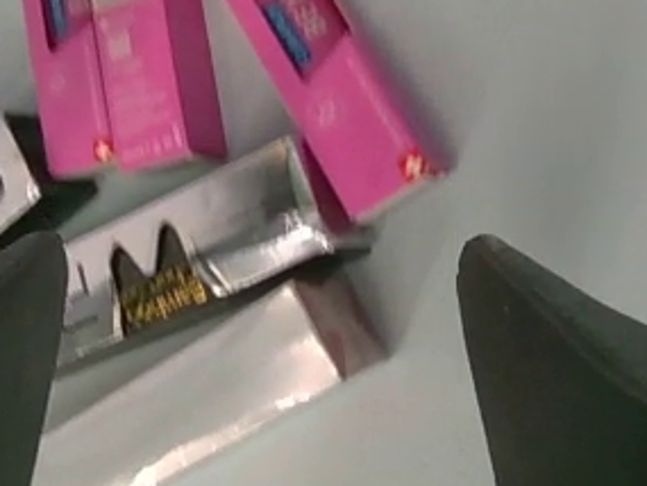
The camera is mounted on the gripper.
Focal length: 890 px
Straight-line distance, the surface at [239, 464] to the surface at [611, 394]: 326 millimeters.
The surface at [611, 394] sits 88 millimeters from the camera.
In this image, the depth of the surface at [239, 464] is roughly 397 millimeters.
Comparing the surface at [568, 328] and the surface at [514, 466], the smaller distance from the camera belongs to the surface at [568, 328].
The camera is separated from the surface at [362, 182] by 338 millimeters.
Of the surface at [216, 223] and the surface at [564, 382], the one sitting further away is the surface at [216, 223].
